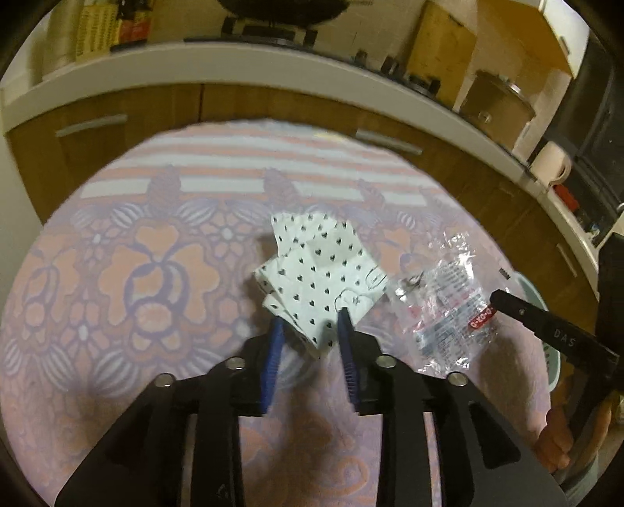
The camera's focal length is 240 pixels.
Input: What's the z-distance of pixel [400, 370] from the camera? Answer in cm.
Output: 7.2
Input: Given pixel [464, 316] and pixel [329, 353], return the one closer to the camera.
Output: pixel [329, 353]
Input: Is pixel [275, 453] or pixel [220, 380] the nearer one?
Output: pixel [220, 380]
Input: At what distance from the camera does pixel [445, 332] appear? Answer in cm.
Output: 16.4
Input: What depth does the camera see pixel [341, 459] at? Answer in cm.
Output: 9.3
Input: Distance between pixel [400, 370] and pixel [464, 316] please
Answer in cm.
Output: 15.5
